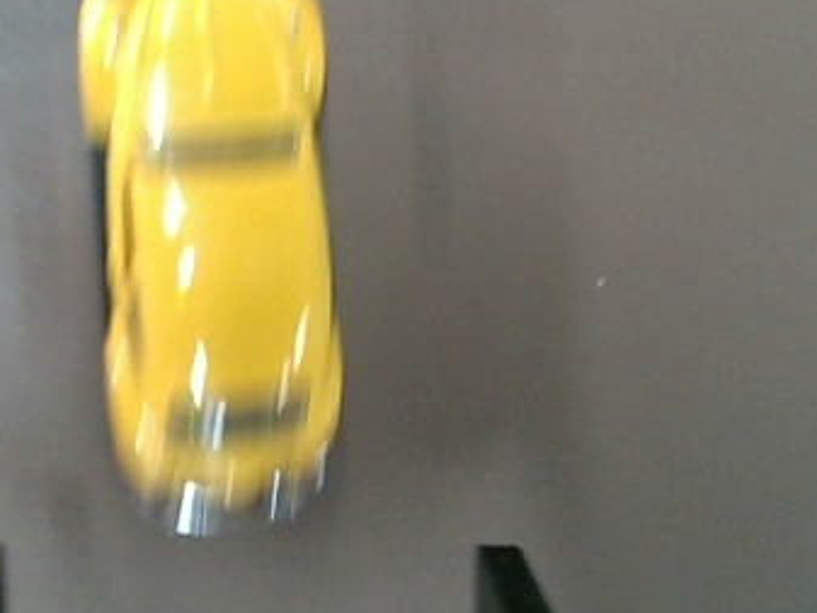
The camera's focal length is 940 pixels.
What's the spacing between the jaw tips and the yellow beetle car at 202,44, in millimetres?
~91 millimetres
